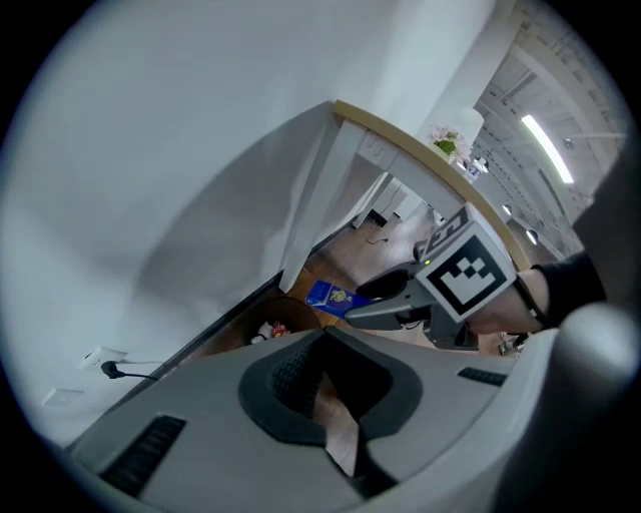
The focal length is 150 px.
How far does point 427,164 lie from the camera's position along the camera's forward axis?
0.619 feet

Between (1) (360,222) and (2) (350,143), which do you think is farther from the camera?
(1) (360,222)

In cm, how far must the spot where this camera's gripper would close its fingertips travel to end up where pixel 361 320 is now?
8.1

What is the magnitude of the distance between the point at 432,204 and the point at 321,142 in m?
0.251

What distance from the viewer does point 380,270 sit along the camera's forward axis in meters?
1.197

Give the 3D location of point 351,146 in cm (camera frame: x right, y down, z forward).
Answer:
(5.3, -20.8, 25.2)

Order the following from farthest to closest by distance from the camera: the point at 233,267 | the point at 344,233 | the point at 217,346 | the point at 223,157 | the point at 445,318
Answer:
the point at 344,233 > the point at 217,346 > the point at 233,267 > the point at 223,157 > the point at 445,318

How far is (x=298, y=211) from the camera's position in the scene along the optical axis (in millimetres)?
415

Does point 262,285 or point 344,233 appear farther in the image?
point 344,233

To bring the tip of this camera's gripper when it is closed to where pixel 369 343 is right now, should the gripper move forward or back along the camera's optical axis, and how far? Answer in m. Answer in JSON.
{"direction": "back", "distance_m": 0.028}

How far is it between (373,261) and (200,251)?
3.872 feet

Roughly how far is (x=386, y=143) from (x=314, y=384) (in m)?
0.330

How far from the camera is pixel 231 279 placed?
14.94 inches

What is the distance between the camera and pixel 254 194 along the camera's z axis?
0.828 feet

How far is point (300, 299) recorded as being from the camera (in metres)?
0.766

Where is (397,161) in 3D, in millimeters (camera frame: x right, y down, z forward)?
(129, -163, 223)

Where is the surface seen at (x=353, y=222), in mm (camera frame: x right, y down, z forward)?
(279, -300, 1379)

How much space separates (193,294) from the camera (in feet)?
0.903

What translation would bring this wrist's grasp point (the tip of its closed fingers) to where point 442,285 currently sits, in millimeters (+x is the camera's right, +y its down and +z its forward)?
(86, -30, -10)

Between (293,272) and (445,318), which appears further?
(293,272)

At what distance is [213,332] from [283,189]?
0.592 metres

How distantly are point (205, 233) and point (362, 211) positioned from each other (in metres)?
1.274

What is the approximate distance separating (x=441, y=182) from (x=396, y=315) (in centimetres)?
22.2

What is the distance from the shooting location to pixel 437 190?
0.209 metres

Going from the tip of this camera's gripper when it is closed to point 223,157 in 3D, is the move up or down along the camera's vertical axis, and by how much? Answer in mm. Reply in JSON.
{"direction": "up", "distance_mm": 181}

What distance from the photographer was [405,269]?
198mm

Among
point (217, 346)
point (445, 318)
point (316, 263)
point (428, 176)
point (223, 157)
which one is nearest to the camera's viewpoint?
point (445, 318)
